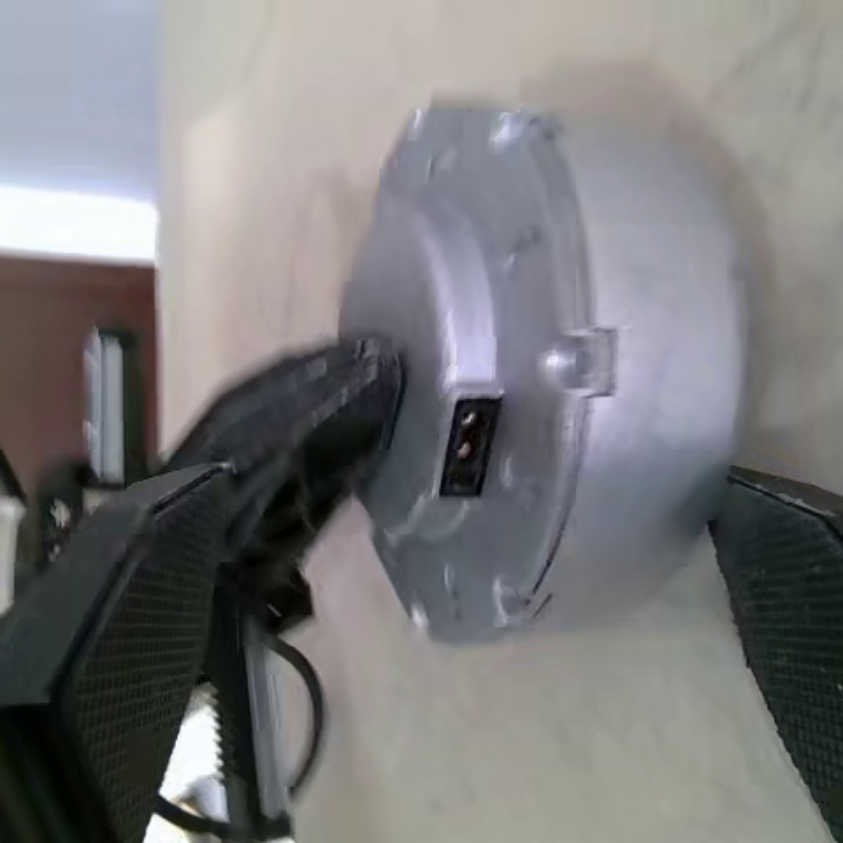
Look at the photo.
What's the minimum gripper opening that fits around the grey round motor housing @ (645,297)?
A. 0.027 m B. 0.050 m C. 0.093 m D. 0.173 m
B.
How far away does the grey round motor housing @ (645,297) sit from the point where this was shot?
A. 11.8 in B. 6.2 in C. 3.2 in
C.
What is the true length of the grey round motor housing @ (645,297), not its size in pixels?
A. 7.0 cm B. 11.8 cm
A.
